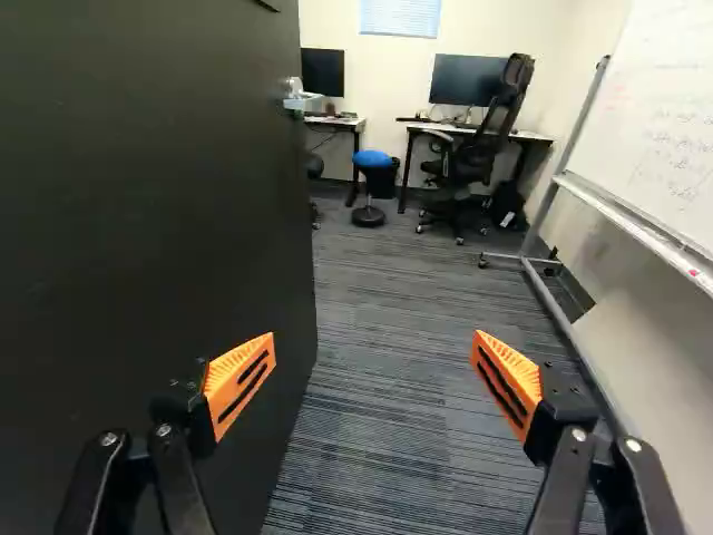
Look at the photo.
The camera sees point x=431, y=152 at a depth of nine feet.
The nearer to the camera, of point x=413, y=519 and point x=566, y=108, is point x=413, y=519.
In the comparison between point x=648, y=143 and point x=558, y=20, the closer to the camera is point x=648, y=143.
Seen from the camera, point x=259, y=210 lies at a depth of two feet.
The vector from point x=413, y=519 to point x=431, y=152 has a length of ten feet.
As the crow flies, point x=557, y=197 to point x=259, y=210 is eight feet.
As the crow flies, point x=566, y=108 to point x=648, y=143 is five feet.
